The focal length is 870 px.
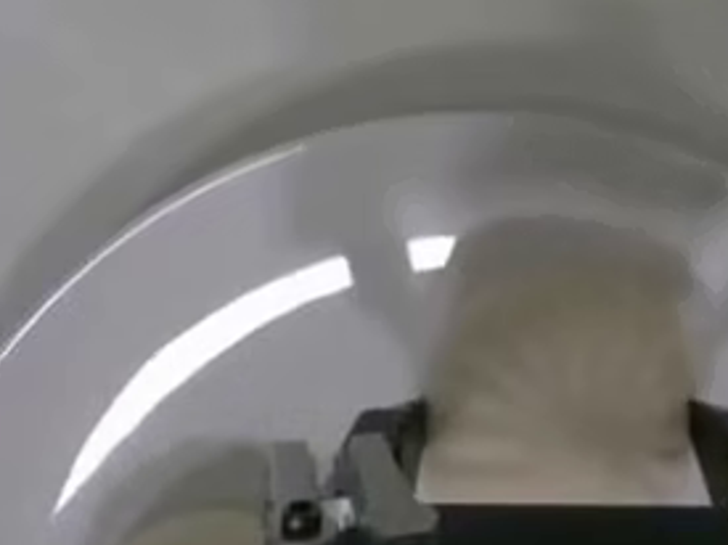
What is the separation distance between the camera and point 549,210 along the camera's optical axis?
234 mm

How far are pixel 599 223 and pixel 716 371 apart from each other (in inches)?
2.27

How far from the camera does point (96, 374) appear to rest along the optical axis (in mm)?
245

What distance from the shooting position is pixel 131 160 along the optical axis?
0.849 ft

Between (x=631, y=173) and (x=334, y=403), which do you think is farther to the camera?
(x=334, y=403)

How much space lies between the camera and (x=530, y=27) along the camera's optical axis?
0.803 ft

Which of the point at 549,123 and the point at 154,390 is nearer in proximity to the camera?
the point at 549,123

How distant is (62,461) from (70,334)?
0.04 metres

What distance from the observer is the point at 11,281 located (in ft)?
0.87

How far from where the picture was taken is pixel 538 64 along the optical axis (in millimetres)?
245

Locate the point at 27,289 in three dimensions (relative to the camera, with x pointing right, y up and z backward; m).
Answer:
(-0.093, -0.004, -0.265)

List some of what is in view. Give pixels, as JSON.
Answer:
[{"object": "bun", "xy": [557, 377]}]

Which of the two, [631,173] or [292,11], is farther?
[292,11]

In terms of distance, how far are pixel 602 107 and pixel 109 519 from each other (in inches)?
7.08

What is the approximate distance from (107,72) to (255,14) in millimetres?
45

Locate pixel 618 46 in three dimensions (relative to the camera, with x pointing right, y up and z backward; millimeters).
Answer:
(74, 66, -243)

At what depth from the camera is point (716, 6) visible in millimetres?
238

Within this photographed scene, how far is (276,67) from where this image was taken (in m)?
0.25
